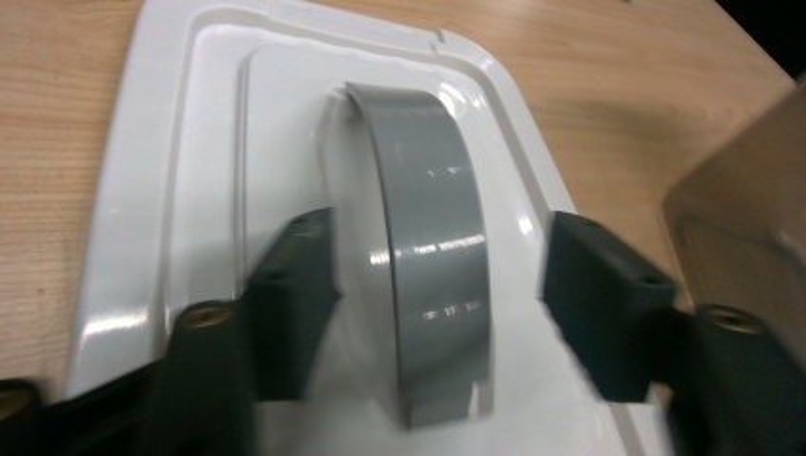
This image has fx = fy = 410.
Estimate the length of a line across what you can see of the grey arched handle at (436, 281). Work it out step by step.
True size: about 9.8 cm
Endpoints: (408, 91), (457, 418)
Apparent size = sqrt((457 - 408)^2 + (418 - 91)^2) = 331 px
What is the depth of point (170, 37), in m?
0.158
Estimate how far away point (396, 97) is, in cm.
12.2
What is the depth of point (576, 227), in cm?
9.4
